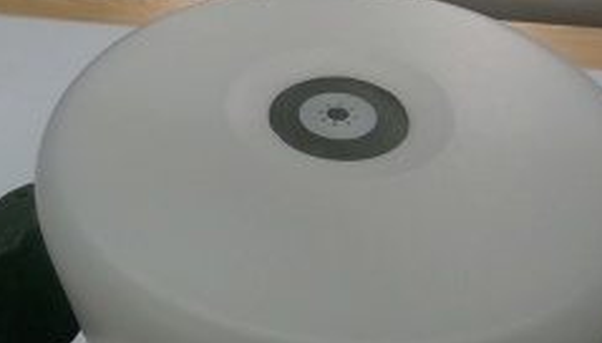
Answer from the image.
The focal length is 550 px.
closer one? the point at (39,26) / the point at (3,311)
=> The point at (3,311)
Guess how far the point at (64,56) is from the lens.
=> 33.6 cm
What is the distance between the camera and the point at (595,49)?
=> 35.8 cm
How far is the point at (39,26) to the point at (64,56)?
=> 5.3 cm
